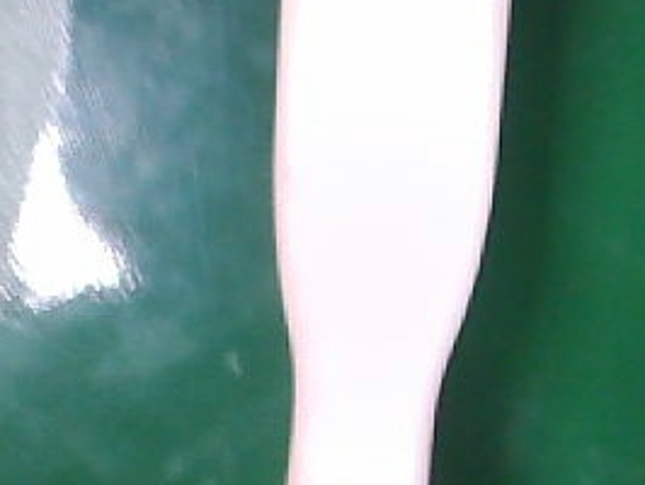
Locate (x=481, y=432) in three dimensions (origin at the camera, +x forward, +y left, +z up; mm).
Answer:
(260, -35, -42)

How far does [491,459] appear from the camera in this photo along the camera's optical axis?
0.851 feet

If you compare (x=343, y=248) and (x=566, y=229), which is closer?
(x=343, y=248)

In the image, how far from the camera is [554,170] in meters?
0.260

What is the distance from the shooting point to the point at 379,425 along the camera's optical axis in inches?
7.88

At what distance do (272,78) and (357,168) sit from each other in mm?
58

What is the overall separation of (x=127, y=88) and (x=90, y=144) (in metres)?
0.015

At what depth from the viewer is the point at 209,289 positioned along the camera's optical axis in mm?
261

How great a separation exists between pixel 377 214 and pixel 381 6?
0.037 metres

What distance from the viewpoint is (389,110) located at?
209mm

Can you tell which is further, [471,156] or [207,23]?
[207,23]

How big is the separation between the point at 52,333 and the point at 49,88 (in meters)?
0.054

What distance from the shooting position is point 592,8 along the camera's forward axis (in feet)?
0.859

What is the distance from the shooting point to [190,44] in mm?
263

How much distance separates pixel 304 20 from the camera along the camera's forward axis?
212mm

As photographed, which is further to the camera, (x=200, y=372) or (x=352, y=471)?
(x=200, y=372)

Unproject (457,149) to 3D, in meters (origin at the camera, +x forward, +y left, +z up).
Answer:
(0.210, -0.024, 0.016)

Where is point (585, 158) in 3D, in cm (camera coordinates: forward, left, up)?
(26.0, -5.8, 1.8)

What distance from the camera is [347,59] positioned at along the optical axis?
210 mm

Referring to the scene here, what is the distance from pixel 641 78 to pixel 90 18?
0.396 ft
